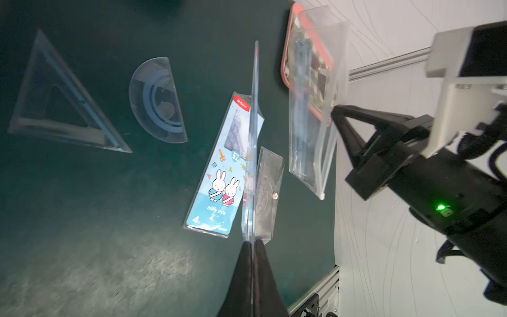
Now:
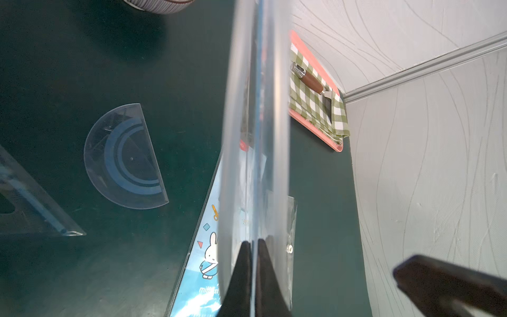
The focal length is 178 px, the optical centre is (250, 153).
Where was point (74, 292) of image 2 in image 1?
[126, 189]
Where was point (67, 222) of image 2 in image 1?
[120, 141]
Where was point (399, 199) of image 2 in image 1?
hidden
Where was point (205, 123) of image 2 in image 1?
[216, 82]
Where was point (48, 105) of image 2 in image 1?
[104, 50]
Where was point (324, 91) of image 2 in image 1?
[320, 68]
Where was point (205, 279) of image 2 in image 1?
[212, 201]
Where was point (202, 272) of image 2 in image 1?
[210, 196]
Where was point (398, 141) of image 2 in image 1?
hidden
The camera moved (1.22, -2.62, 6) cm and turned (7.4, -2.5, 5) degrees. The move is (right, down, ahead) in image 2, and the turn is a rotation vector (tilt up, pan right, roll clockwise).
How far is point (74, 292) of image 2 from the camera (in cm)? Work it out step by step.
Same point in image 1: (126, 189)
Lens distortion: small, but non-square pixels can throw off triangulation
Estimated depth ≈ 13.9 cm
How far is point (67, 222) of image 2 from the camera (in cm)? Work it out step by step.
Same point in image 1: (120, 141)
Lens distortion: small
Without the rotation = (120, 141) rotated by (-7.4, 2.5, -5) degrees = (132, 175)
Parallax in x = 132 − 67 = 65 px
Pixels from centre = 132 − 250 = -118 px
Depth = (focal length × move right − pixels from centre × move ahead) ÷ parallax = (178 × 1.22 − (-118) × 6) ÷ 65 = (217.16 − (-708)) ÷ 65 = 925.16 ÷ 65 = 14.2 cm
